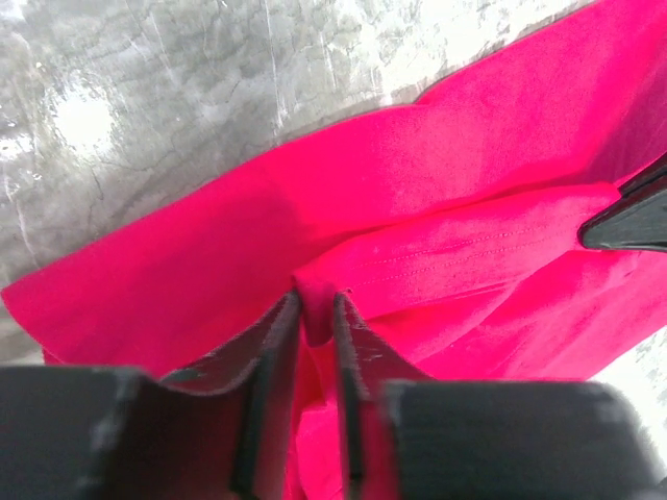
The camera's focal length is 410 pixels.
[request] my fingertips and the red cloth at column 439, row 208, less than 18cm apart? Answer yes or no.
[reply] yes
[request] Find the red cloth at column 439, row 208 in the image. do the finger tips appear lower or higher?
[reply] lower
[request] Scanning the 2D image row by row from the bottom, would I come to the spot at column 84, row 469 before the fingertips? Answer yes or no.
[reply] yes
